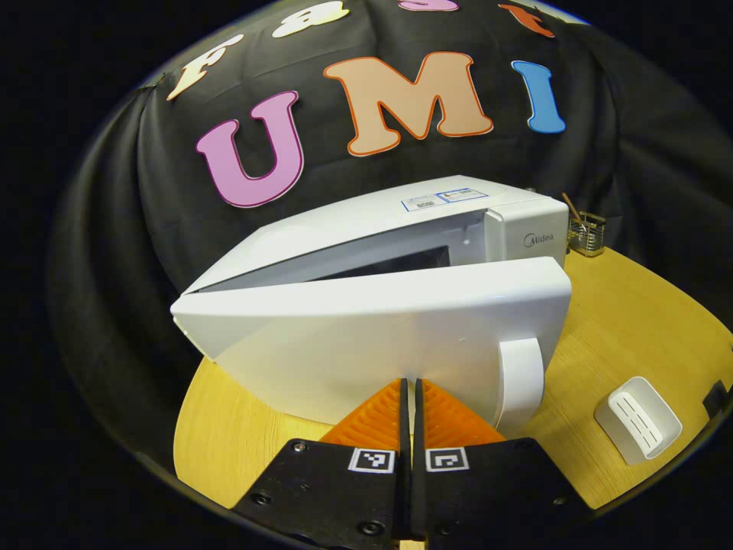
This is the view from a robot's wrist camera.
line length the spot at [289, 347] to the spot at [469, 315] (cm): 11
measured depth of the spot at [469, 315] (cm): 10
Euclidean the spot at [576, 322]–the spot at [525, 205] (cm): 28
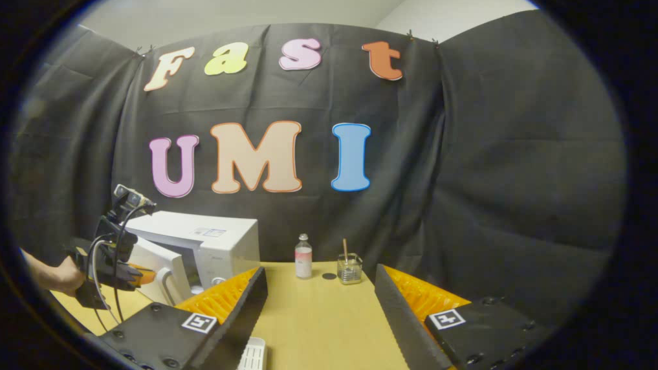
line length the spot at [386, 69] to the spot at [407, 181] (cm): 62
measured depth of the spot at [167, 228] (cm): 45
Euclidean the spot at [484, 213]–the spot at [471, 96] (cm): 53
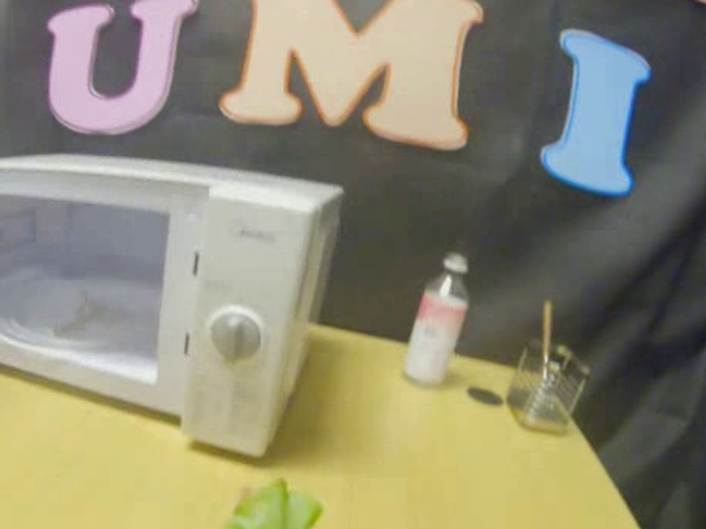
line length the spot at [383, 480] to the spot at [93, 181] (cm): 42
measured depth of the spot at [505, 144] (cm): 75
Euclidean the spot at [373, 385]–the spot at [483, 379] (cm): 22
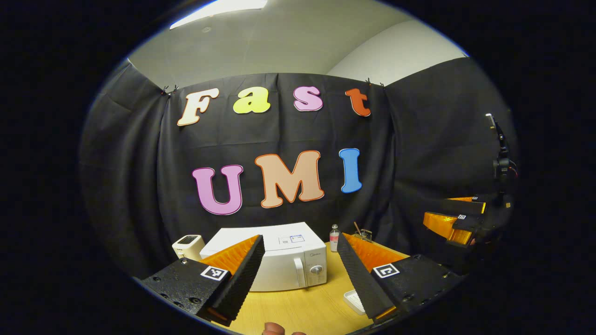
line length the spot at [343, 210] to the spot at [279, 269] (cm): 61
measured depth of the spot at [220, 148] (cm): 72
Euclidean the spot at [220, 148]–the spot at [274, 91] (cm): 52
